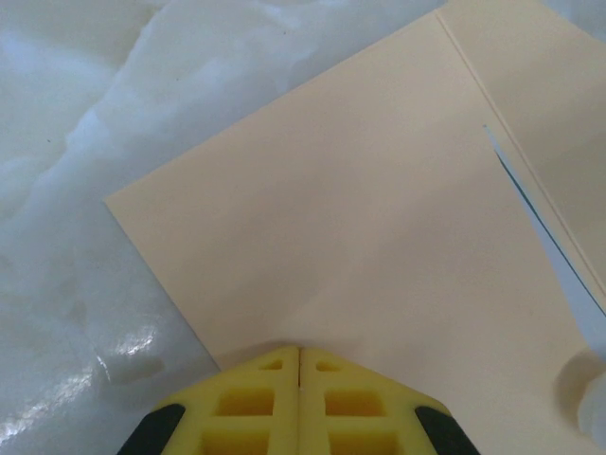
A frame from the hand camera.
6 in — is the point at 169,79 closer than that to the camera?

yes

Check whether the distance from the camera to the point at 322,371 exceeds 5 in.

no

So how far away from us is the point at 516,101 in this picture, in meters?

0.116 m

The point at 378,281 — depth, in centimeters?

10.1 cm

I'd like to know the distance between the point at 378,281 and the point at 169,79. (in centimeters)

7.6 cm

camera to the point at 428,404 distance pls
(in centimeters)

6.5 cm

